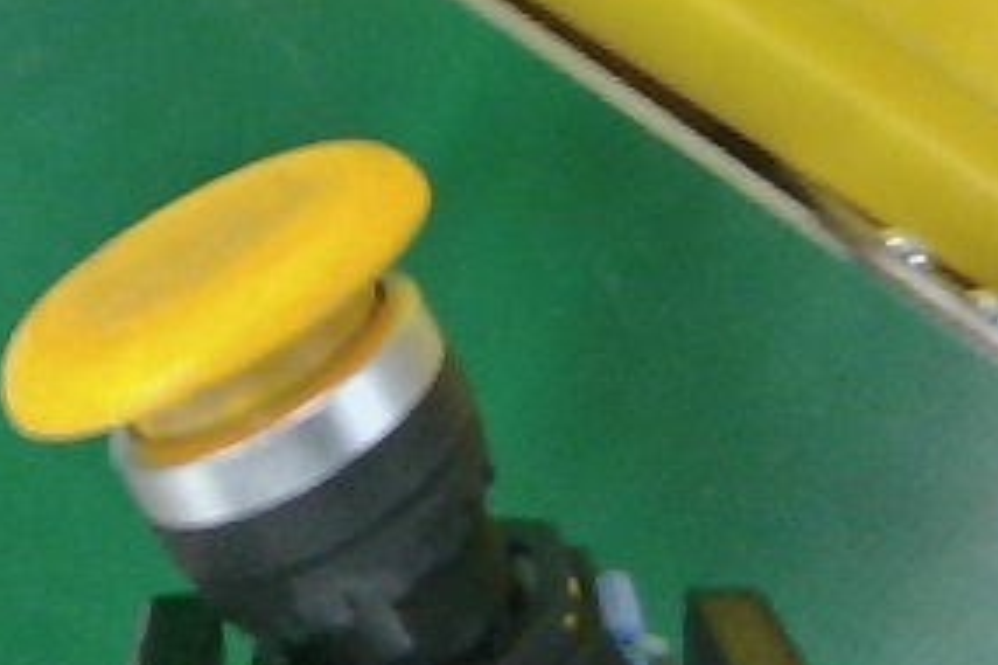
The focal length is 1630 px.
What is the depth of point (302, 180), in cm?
15.1
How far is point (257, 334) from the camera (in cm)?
13.6
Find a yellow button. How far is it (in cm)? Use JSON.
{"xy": [229, 292], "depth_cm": 13.8}
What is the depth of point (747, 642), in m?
0.138
